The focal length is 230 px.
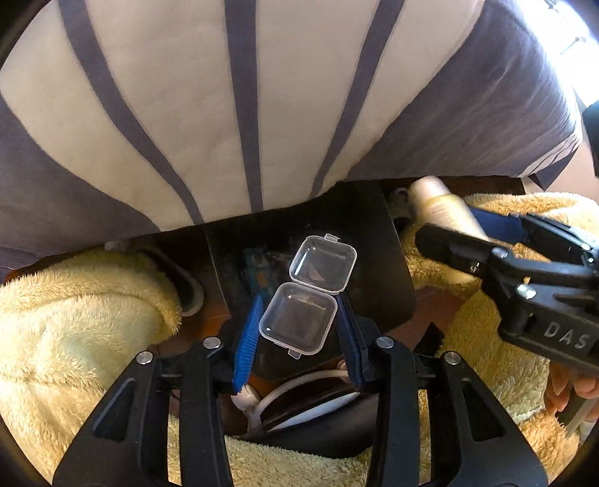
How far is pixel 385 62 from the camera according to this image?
0.07 metres

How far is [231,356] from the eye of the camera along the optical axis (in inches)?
2.82

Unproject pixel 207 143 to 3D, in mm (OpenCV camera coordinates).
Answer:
(-48, -51, 104)

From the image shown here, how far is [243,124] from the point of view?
0.10 metres

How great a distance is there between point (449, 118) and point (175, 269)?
410mm

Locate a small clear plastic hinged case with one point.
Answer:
[300,318]

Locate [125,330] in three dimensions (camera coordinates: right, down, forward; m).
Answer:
(-0.181, 0.091, 0.176)

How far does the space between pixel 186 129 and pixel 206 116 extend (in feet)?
0.04

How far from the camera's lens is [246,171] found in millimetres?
140

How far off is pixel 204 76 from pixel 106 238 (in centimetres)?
19.1

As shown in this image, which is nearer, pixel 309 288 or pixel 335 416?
pixel 309 288

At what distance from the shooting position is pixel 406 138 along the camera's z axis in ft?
0.47

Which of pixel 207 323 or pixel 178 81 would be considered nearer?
pixel 178 81

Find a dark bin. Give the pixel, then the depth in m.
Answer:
(397,285), 0.230 m

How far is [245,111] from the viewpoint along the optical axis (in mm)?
90

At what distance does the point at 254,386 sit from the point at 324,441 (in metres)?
0.21

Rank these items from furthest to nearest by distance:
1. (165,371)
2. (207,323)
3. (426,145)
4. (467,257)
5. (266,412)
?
(207,323) > (266,412) > (426,145) > (467,257) > (165,371)

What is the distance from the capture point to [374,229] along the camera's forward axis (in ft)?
0.79

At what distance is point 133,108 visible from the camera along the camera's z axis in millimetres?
62
